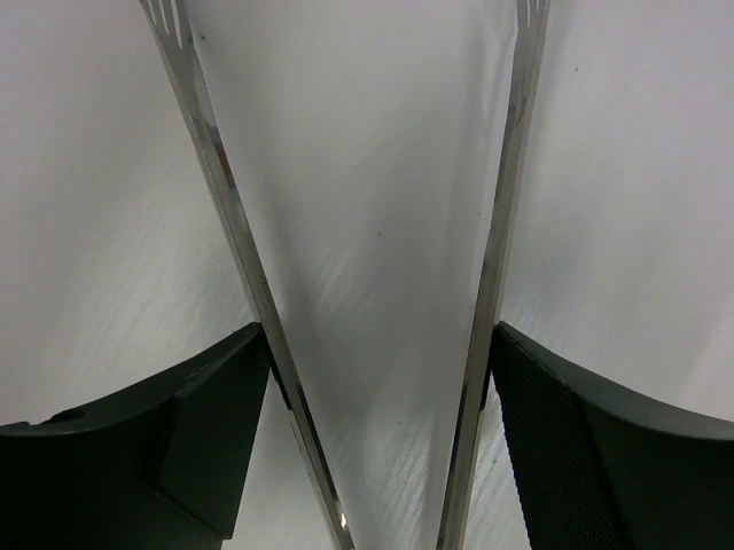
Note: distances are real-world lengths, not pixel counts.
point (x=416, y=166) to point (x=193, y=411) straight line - 10.0 cm.
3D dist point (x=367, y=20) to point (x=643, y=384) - 15.6 cm.
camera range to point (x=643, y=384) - 15.5 cm.
